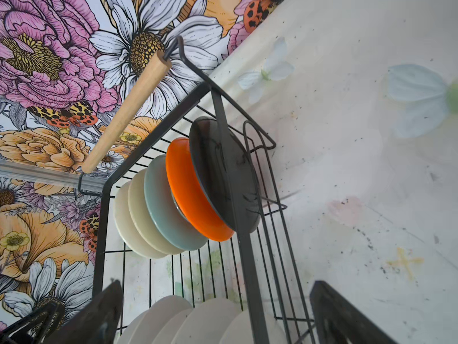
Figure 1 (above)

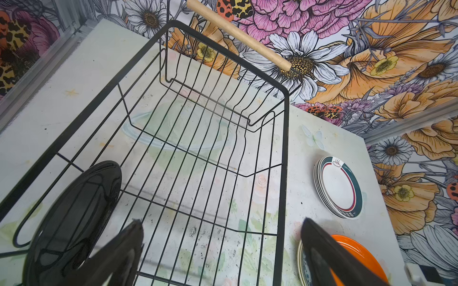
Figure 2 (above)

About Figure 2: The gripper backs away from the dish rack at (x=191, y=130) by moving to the right.
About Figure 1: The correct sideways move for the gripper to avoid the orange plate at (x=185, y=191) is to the right.
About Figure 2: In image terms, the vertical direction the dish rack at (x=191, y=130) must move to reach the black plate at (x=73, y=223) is down.
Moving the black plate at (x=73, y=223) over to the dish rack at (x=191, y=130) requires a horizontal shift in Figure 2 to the right.
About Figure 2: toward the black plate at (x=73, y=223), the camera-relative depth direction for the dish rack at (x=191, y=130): closer
